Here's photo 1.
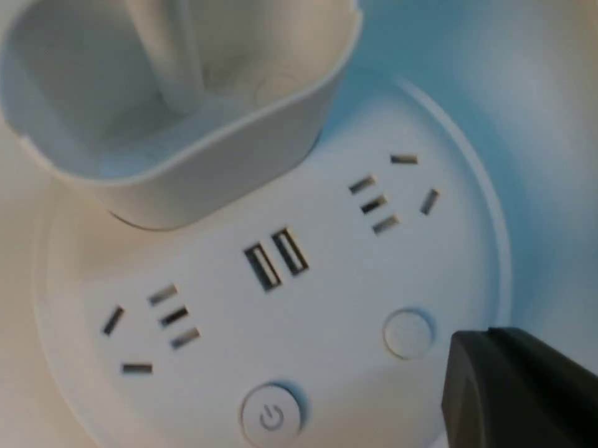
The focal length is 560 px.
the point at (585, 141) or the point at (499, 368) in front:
The point at (499, 368).
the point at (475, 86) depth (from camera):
0.19 m.
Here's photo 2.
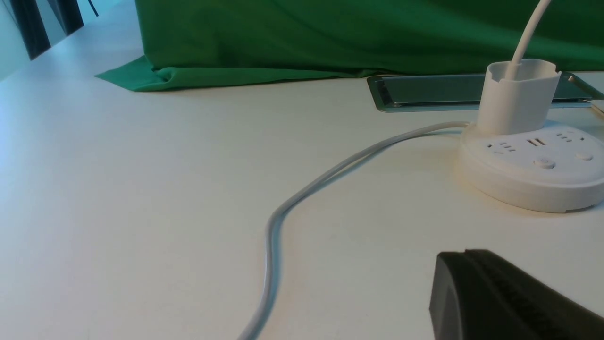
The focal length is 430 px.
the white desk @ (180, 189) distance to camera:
0.39 m.
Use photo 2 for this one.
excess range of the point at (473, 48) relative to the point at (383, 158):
0.16 m.
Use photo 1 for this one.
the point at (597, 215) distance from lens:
0.19 m.
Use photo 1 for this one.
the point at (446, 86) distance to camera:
0.19 m.
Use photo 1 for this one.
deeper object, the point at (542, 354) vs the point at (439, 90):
The point at (439, 90).
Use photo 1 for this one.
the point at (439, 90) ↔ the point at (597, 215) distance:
0.07 m.
